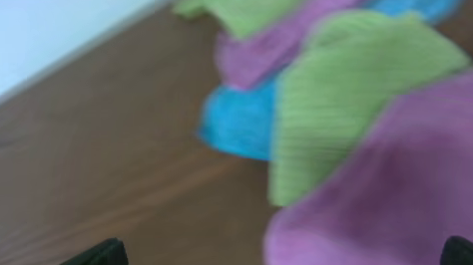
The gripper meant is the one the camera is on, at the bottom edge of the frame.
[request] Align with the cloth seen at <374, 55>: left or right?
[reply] right
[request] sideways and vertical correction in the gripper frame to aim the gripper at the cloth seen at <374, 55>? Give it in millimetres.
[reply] It's 58 mm right and 39 mm up.
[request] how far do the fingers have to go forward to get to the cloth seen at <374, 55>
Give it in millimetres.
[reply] That'd be 134 mm.
